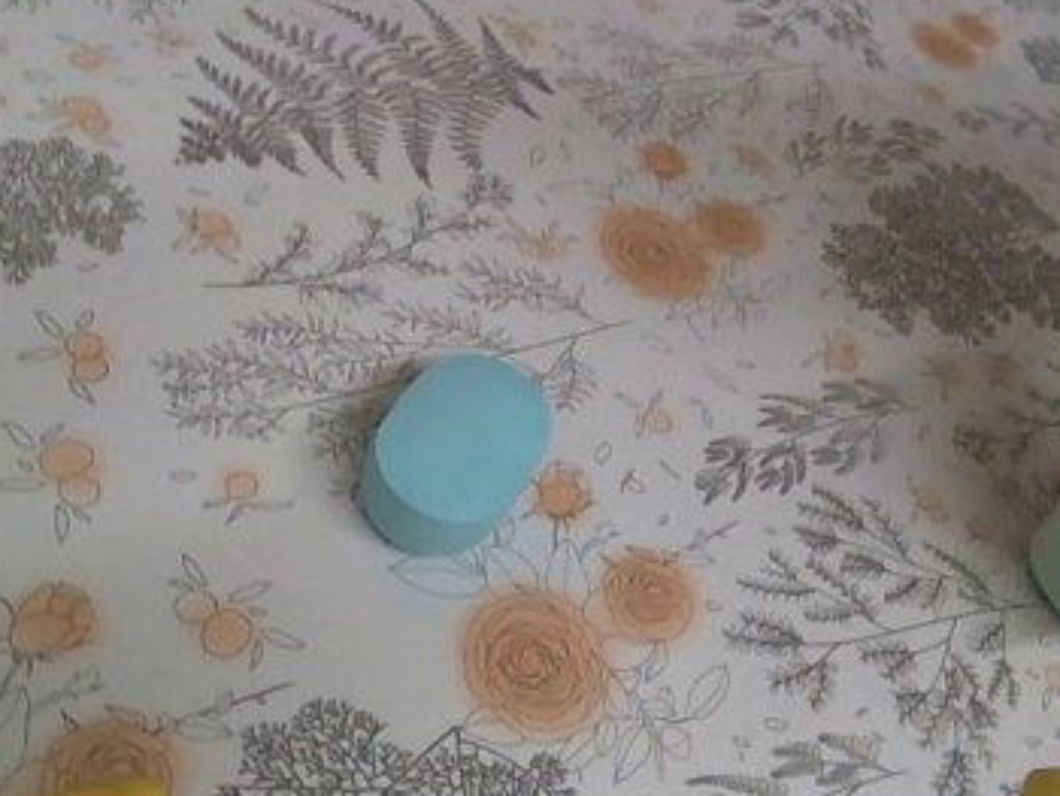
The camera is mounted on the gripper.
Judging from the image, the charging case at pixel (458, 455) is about 6.2cm long.
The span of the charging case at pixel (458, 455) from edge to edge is 4.0cm.
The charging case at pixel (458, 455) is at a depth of 30.7cm.
